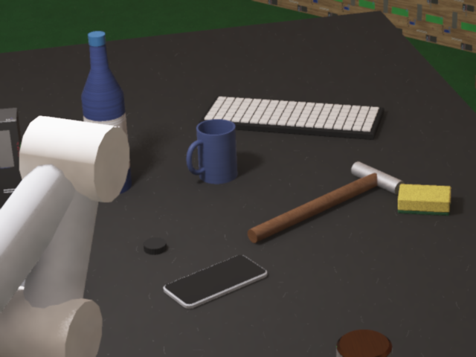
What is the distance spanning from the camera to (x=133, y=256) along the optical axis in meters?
2.122

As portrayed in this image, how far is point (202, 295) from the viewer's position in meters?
1.988

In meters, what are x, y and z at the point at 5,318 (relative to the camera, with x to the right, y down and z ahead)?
(-0.304, 0.184, 1.652)

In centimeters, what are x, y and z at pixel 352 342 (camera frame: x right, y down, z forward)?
(15.3, 21.9, 168.1)

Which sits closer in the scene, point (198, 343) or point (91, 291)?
point (198, 343)

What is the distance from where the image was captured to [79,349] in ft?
5.440

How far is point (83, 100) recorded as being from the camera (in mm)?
2252

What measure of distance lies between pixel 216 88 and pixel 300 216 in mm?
633

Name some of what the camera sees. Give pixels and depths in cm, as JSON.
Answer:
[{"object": "sponge", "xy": [424, 199], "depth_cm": 219.5}, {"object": "keyboard", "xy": [297, 117], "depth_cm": 255.4}]

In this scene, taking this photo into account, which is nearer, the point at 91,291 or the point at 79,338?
the point at 79,338

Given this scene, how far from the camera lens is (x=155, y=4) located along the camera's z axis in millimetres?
5455

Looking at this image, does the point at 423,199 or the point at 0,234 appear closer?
the point at 0,234

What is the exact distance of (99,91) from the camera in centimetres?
223.3

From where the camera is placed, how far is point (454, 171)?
234.9cm

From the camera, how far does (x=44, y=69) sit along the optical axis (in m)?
2.882

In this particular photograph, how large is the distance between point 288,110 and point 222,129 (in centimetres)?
25.9

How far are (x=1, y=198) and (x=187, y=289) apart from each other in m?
0.376

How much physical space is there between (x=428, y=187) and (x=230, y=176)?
0.370 meters
